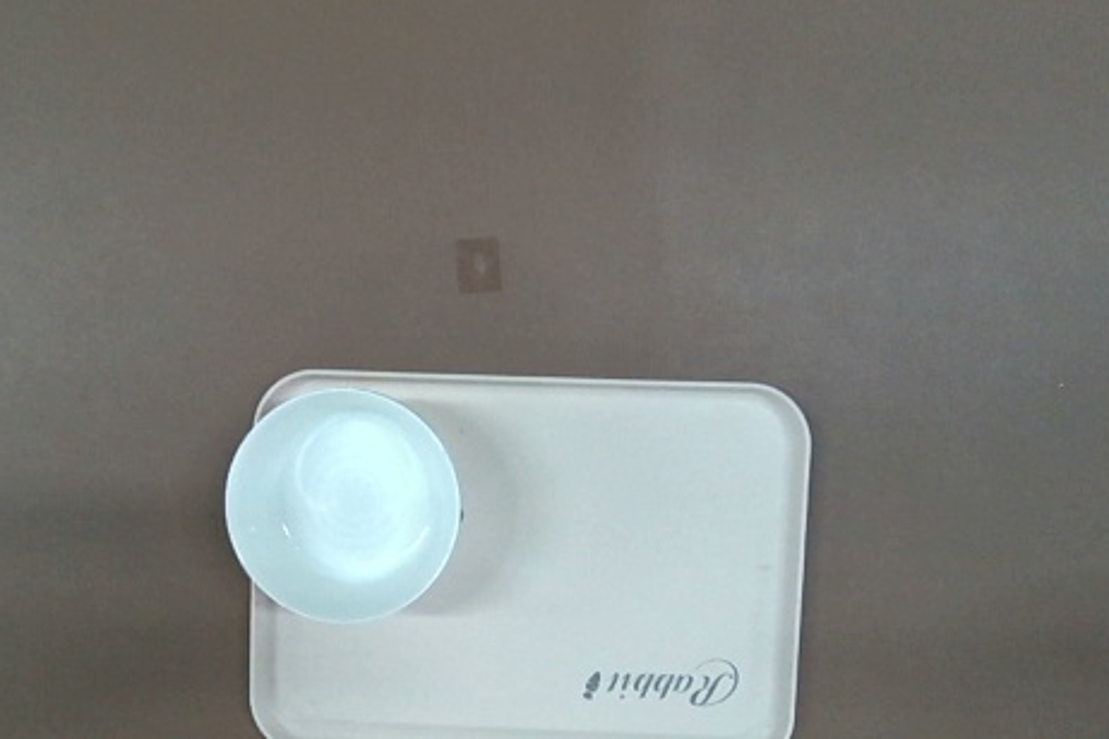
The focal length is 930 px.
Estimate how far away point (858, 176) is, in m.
0.50
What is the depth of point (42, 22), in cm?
51.3
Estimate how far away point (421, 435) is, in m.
0.49
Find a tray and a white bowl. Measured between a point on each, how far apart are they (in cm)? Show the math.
Tray: pixel (608, 625), depth ≈ 52.3 cm
White bowl: pixel (339, 483), depth ≈ 50.6 cm
Offset in the image plane ≈ 16.9 cm
Depth offset = 52.3 - 50.6 = 1.7 cm
Total distance = sqrt(offset in the image plane^2 + depth offset^2) = sqrt(16.9^2 + 1.7^2) = 17.0 cm
